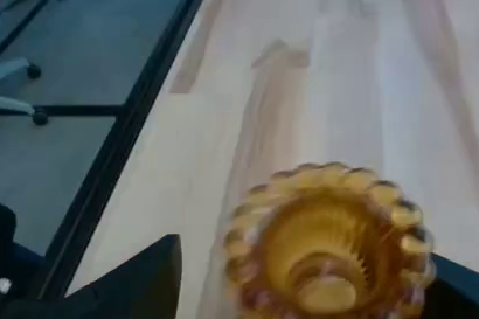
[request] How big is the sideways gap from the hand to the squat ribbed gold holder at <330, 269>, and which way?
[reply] Right by 8 millimetres.
